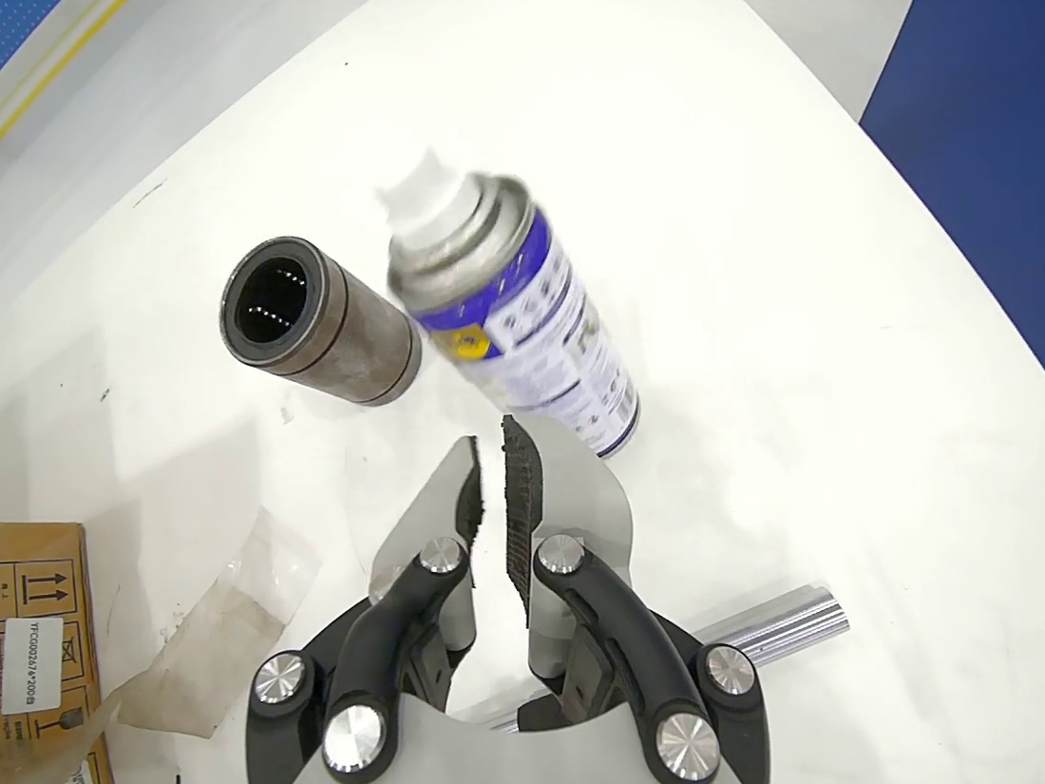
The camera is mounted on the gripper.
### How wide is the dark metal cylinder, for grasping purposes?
It measures about 4.8 centimetres.

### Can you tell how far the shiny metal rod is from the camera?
The depth is 16.0 centimetres.

